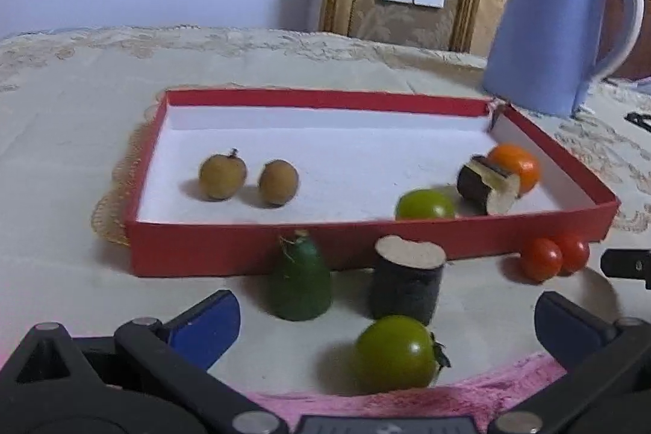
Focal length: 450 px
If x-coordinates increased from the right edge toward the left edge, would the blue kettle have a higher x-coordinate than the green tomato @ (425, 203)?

no

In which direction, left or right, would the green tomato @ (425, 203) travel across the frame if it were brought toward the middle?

left

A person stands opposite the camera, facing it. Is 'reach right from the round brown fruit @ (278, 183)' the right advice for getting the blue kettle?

no

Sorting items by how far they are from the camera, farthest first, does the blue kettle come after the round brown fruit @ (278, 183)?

no

